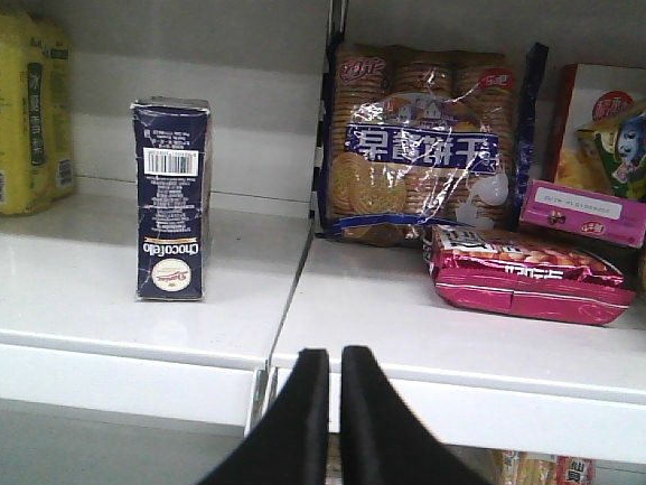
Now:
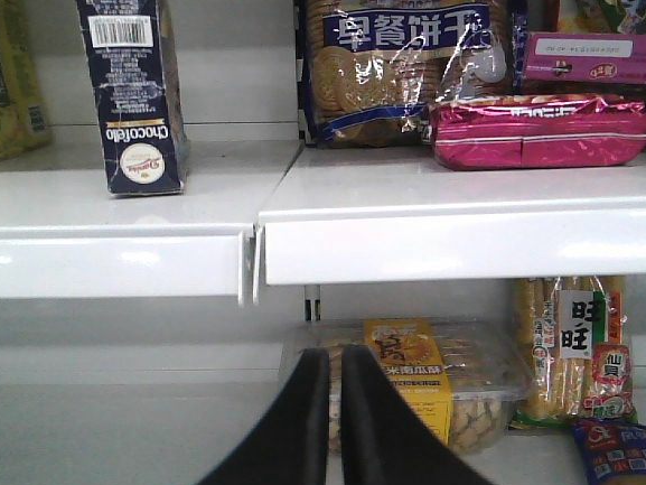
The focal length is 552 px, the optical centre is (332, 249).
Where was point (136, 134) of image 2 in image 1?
[170, 250]
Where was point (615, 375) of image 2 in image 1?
[576, 482]
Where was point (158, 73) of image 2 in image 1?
[198, 197]
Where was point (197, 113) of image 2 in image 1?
[221, 182]
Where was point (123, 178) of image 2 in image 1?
[152, 286]
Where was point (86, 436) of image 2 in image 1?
[68, 475]
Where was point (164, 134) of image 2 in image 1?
[194, 251]
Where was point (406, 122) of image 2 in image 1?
[411, 230]
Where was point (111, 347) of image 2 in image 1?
hidden
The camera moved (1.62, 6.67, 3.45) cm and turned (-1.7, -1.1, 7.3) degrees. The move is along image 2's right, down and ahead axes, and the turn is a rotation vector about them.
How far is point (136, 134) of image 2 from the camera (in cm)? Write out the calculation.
Same point in image 1: (170, 250)
Lens distortion: small
Without the rotation = (170, 250) rotated by (1.7, 1.1, -7.3) degrees = (182, 253)
Shift in y = 253 - 134 = 119 px
Pixels from centre = 253 - 249 = 4 px
Depth = (focal length · move down - pixels from centre · move ahead) / shift = (552 · 6.67 - 4 · 3.45) / 119 = (3681.84 - 13.8) / 119 = 3668.04 / 119 = 30.8 cm
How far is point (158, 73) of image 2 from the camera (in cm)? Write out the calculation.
Same point in image 1: (198, 197)
Lens distortion: small
Without the rotation = (198, 197) rotated by (1.7, 1.1, -7.3) degrees = (202, 198)
Shift in y = 198 - 73 = 125 px
Pixels from centre = 198 - 249 = -51 px
Depth = (focal length · move down - pixels from centre · move ahead) / shift = (552 · 6.67 - (-51) · 3.45) / 125 = (3681.84 - (-175.95)) / 125 = 3857.79 / 125 = 30.9 cm
